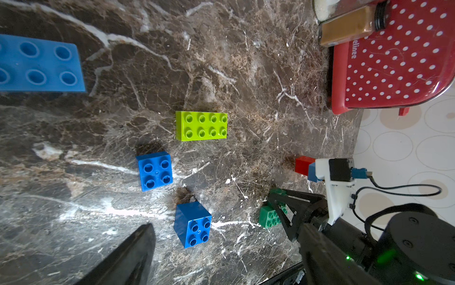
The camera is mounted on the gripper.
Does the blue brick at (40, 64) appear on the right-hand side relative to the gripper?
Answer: no
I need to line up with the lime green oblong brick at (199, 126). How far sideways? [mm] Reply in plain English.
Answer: With respect to the gripper tips, the lateral displacement of the lime green oblong brick at (199, 126) is 30 millimeters to the left.
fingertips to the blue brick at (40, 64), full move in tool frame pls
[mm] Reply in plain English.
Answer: The hand-frame displacement from the fingertips to the blue brick at (40, 64) is 127 millimeters to the left, 83 millimeters up and 58 millimeters forward.
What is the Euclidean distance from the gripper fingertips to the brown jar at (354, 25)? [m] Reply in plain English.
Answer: The gap between the jaw tips and the brown jar at (354, 25) is about 0.411 meters.
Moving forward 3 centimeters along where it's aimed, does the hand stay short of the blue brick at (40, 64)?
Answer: yes
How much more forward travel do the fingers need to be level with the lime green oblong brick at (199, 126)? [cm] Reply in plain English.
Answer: The approach-axis offset between the TCP and the lime green oblong brick at (199, 126) is 11.4 centimeters.
